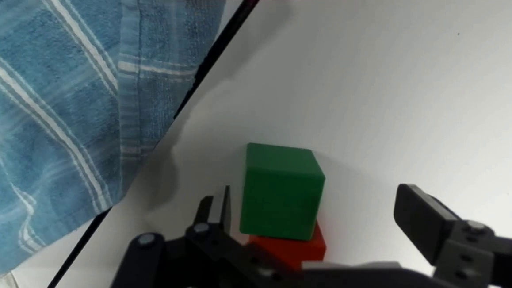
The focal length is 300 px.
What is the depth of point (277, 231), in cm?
20.2
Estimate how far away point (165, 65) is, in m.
0.198
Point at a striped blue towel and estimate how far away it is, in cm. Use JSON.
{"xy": [84, 63], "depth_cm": 20.6}
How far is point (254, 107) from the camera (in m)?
0.221
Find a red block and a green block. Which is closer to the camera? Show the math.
Red block: at (292, 251), depth ≈ 20.6 cm
Green block: at (284, 178), depth ≈ 18.6 cm
Depths: 18.6 < 20.6
Answer: green block
